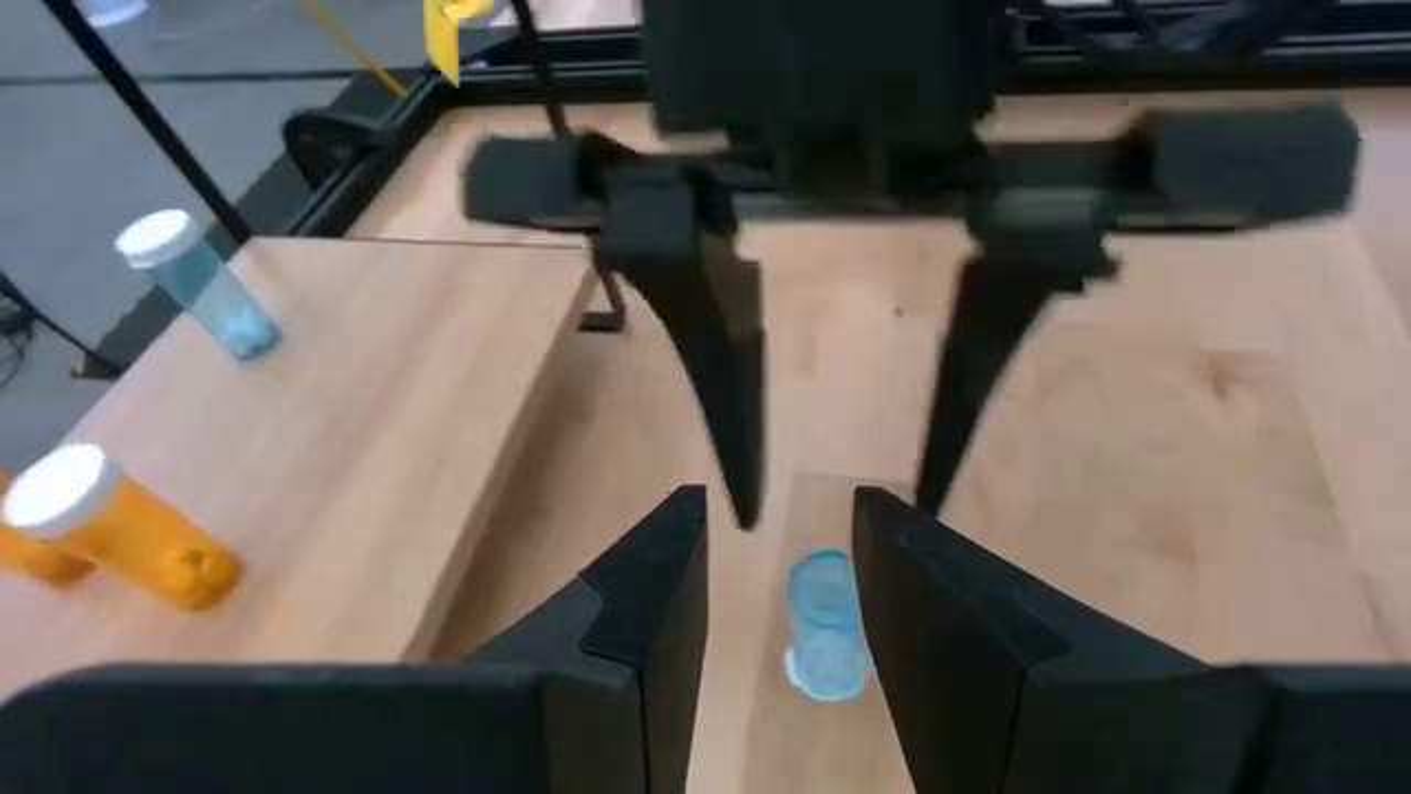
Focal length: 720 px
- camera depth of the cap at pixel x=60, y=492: 18.7 cm.
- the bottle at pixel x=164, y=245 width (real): 2.4 cm.
